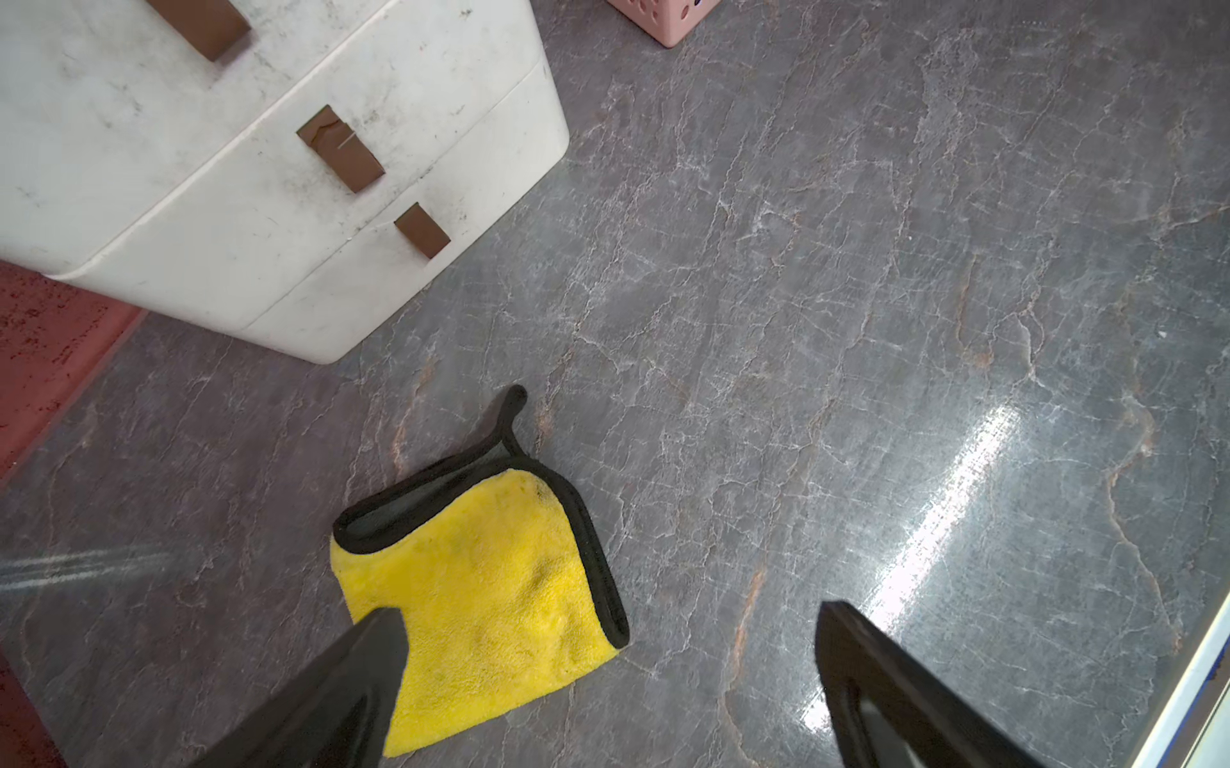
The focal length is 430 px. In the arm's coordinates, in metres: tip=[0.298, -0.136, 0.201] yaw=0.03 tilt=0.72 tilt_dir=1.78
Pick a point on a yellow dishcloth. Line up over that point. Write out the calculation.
Yellow dishcloth: at (492, 584)
Where the gripper would land: (657, 535)
Offset right in the picture ≈ -0.104 m
Offset up in the picture ≈ -0.026 m
Picture right, in the arm's axes = (cos(yaw), sin(yaw)) = (cos(0.03), sin(0.03)) = (1.000, 0.030)
Picture up, in the arm's axes = (-sin(yaw), cos(yaw)) = (-0.030, 1.000)
Move = offset right × picture right + offset up × picture up = -0.104 × (1.000, 0.030) + (-0.026) × (-0.030, 1.000) = (-0.103, -0.029) m
New position = tip + move = (0.298, -0.136) + (-0.103, -0.029) = (0.195, -0.165) m
Distance to move = √((-0.103)² + (-0.029)²) = 0.107 m
Lined up already (within 0.02 m)? 0.107 ≥ 0.02, so no
